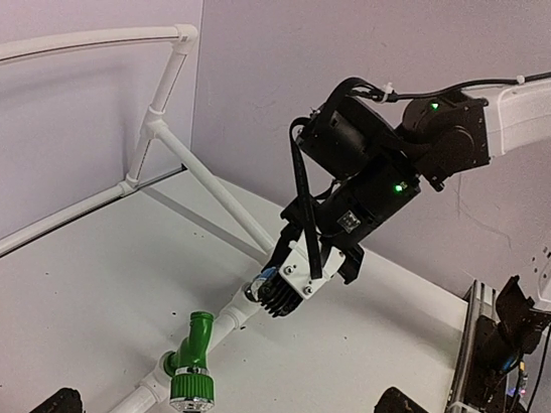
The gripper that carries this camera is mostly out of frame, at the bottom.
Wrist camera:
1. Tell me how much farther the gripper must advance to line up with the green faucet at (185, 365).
14.3 centimetres
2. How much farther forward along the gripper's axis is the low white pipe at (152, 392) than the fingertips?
17.3 centimetres
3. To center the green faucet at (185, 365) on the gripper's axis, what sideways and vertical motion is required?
4.1 centimetres left, then 13.4 centimetres down
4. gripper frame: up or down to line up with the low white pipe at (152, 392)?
down
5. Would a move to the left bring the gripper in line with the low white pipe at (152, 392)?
yes
